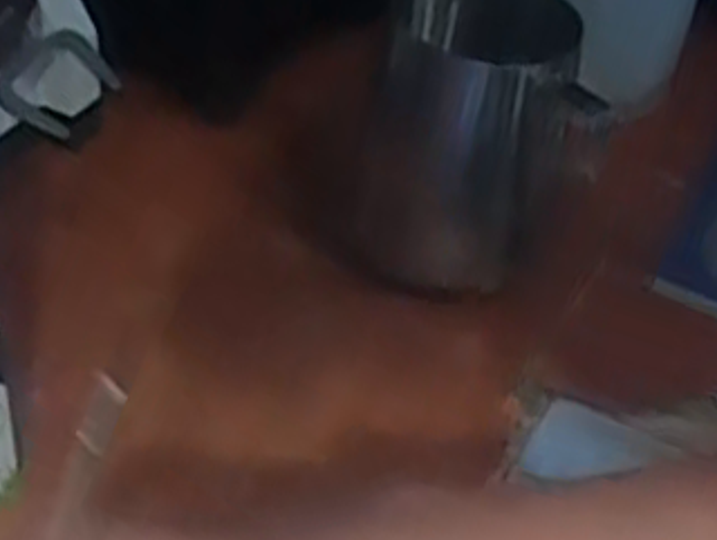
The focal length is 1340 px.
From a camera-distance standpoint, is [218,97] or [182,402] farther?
[218,97]

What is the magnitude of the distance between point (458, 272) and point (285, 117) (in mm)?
135

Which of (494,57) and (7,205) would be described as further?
(7,205)

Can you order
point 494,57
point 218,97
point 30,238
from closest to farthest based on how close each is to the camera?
1. point 494,57
2. point 30,238
3. point 218,97

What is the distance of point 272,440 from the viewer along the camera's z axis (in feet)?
1.982

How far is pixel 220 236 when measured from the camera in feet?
2.190

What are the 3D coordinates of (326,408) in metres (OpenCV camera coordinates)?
(-0.015, 0.063, 0.606)

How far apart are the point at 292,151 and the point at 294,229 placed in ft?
0.164

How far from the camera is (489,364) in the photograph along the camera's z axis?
639mm

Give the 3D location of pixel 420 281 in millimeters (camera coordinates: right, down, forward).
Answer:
(30, 6, 662)

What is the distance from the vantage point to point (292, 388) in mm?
614

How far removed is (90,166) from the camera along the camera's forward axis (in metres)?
0.709

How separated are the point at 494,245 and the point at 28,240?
0.225 meters

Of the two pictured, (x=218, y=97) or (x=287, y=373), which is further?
(x=218, y=97)

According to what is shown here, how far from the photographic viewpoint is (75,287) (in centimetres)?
62.9

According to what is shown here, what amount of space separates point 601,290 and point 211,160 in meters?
0.217

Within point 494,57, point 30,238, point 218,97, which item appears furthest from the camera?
point 218,97

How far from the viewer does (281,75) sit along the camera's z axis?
0.716 m

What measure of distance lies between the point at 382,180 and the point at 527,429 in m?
0.147

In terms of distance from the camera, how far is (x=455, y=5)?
0.617 meters

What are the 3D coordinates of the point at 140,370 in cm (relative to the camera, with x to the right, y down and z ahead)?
(-9.9, 4.6, 60.3)

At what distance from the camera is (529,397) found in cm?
60.6
